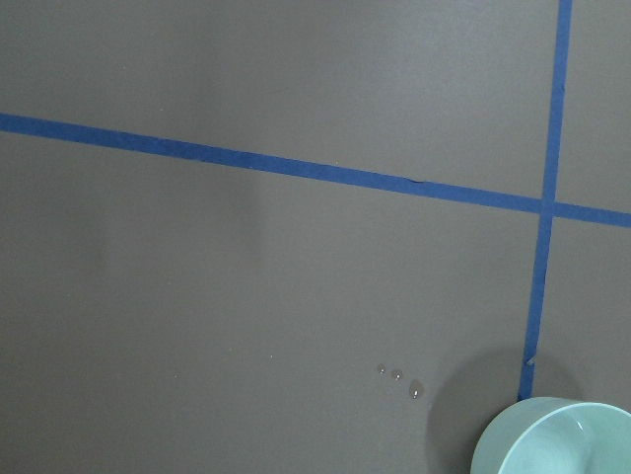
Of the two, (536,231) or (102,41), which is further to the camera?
(536,231)

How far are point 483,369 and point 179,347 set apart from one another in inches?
7.71

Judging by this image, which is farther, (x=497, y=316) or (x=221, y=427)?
(x=497, y=316)

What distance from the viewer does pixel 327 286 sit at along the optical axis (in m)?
0.287

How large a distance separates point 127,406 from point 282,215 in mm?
145

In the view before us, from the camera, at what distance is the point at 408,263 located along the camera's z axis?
29.5 centimetres

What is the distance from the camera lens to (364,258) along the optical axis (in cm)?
29.0

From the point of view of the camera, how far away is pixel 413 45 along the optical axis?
11.60 inches

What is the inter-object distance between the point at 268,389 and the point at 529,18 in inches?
11.74

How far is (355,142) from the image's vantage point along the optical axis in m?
0.289

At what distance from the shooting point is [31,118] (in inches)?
10.24

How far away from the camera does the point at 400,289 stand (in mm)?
294

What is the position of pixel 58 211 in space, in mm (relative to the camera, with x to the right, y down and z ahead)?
(-147, -16, 263)

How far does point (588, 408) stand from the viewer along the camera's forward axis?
0.276 m

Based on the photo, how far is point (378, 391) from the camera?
292 mm

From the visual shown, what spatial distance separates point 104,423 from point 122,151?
6.26 inches

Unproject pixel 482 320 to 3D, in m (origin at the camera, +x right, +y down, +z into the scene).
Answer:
(0.111, 0.054, 0.303)

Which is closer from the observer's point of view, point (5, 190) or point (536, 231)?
point (5, 190)

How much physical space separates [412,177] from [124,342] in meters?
0.203

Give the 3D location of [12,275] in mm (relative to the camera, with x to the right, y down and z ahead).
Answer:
(-172, 20, 259)

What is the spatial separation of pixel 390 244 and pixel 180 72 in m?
0.166
